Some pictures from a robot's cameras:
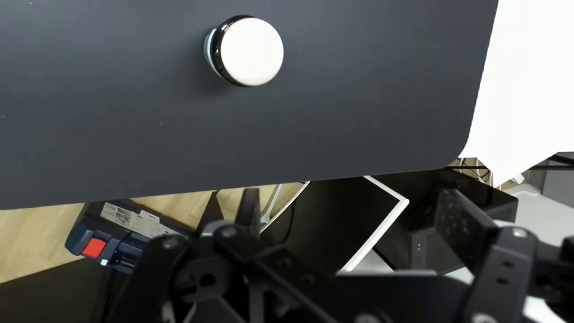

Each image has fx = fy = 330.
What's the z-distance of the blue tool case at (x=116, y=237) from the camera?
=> approx. 0.908 m
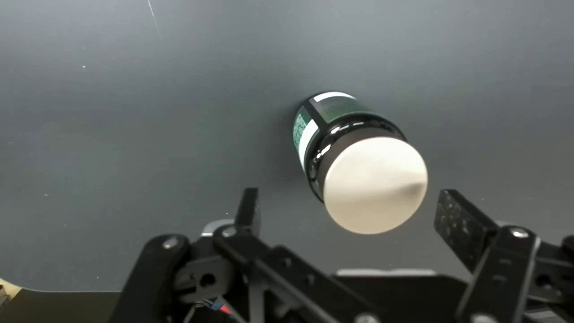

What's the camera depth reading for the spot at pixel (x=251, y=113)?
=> approx. 0.264 m
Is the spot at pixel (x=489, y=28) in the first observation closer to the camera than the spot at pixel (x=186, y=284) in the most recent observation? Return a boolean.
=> false
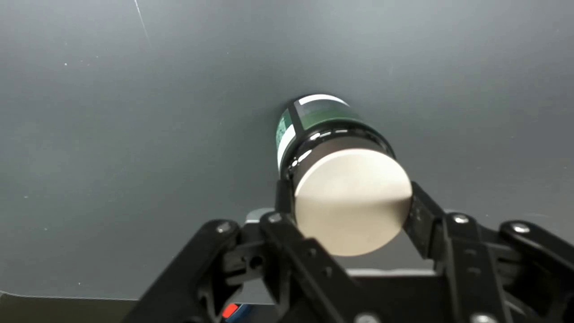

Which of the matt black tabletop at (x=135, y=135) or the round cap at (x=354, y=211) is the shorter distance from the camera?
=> the round cap
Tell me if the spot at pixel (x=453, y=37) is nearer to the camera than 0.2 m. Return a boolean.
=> false
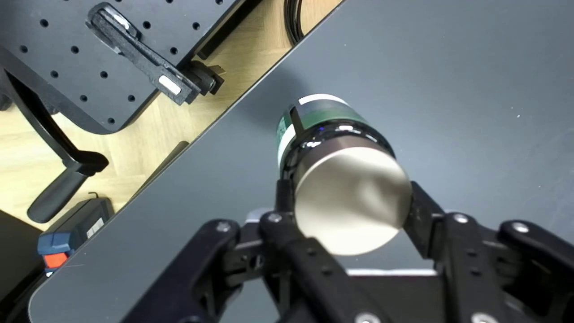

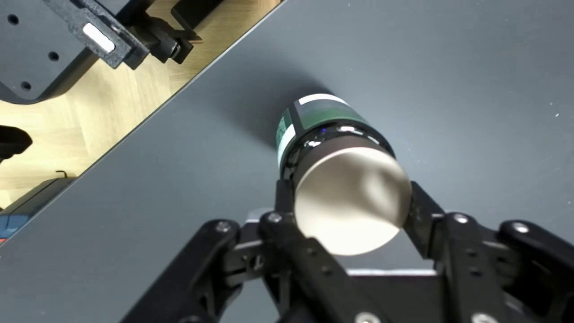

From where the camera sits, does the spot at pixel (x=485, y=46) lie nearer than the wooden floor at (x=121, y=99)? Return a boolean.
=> true
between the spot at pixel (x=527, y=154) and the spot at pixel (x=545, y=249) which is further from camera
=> the spot at pixel (x=527, y=154)
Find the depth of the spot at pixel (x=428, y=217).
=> approx. 0.132 m
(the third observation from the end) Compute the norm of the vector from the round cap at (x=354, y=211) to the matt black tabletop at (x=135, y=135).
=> approx. 0.183 m
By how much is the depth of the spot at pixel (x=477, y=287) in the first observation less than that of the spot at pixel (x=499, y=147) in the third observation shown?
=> 0.194 m
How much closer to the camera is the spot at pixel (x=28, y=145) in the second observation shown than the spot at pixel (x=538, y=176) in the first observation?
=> 1.446 m
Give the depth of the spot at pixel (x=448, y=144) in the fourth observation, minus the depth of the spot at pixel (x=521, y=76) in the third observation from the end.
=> 0.109 m
